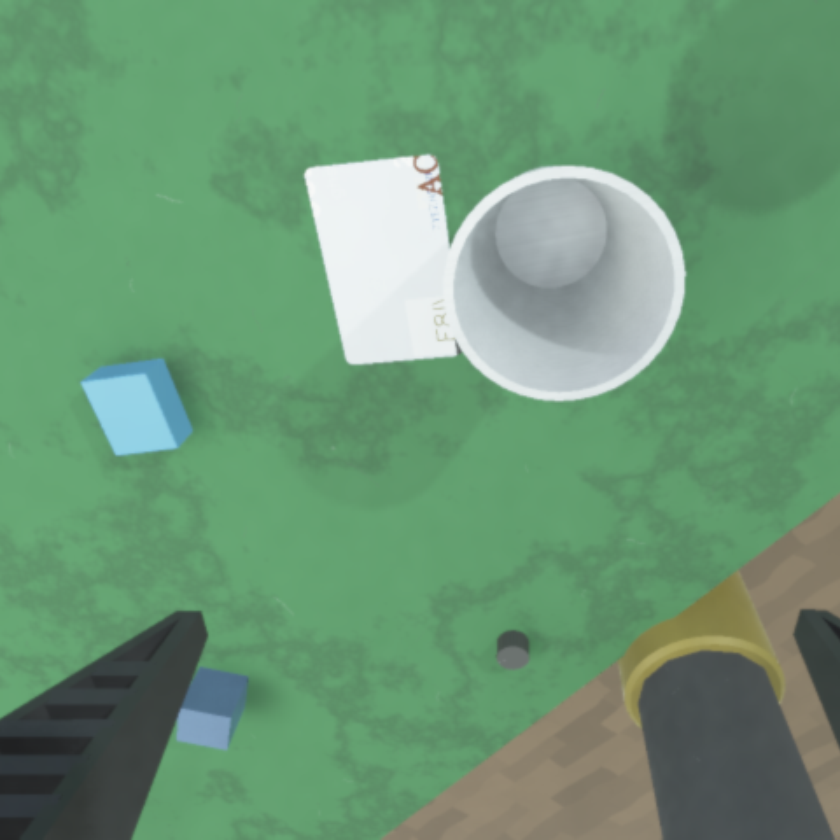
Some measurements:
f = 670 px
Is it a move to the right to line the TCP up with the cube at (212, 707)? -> No.
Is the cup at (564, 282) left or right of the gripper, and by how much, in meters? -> 0.03 to the right
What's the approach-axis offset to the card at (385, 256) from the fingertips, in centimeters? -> 20
